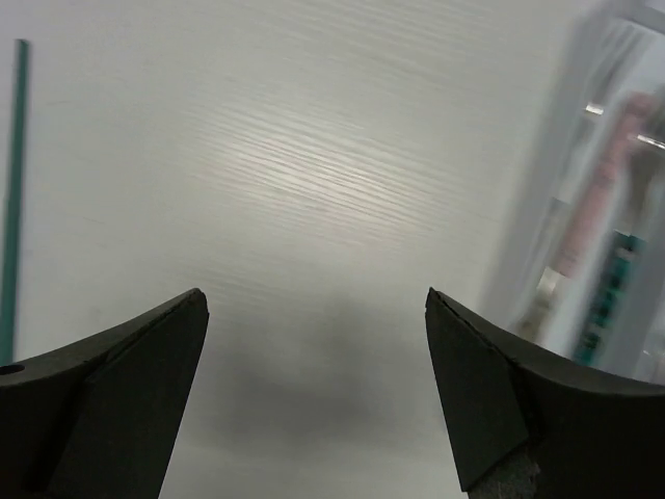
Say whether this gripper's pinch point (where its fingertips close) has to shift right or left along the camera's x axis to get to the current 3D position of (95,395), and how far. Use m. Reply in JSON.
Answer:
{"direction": "left", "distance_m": 0.041}

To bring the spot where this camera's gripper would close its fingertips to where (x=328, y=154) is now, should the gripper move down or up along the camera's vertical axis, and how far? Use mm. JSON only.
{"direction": "up", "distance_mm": 74}

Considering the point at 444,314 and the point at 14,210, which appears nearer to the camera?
the point at 444,314

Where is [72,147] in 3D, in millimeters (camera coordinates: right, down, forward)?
(-142, -59, 219)

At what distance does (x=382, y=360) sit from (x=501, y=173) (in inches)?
5.10

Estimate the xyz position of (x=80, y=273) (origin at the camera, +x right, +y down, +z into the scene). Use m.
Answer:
(-0.139, 0.010, 0.222)

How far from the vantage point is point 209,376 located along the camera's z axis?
23.0 cm

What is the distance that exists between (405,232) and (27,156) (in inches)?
8.34

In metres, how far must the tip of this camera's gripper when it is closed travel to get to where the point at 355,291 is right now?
0.087

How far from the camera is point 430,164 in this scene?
0.770 ft

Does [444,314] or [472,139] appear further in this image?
[472,139]

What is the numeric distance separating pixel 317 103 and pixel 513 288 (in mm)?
155

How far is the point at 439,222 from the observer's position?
23.6 centimetres

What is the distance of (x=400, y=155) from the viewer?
0.765 ft

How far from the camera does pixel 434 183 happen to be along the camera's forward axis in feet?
0.772

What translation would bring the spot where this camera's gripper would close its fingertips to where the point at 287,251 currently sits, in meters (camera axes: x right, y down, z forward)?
(-0.019, -0.019, 0.081)

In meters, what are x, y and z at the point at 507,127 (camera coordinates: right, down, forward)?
(0.102, -0.075, 0.237)

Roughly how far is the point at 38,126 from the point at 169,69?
0.252ft

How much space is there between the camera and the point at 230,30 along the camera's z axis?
0.223 metres

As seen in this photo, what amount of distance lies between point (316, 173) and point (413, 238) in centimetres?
6.7

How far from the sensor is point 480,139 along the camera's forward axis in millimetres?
236

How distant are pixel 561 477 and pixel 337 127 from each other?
200 mm

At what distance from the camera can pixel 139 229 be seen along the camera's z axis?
224mm

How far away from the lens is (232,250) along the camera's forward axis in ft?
0.748
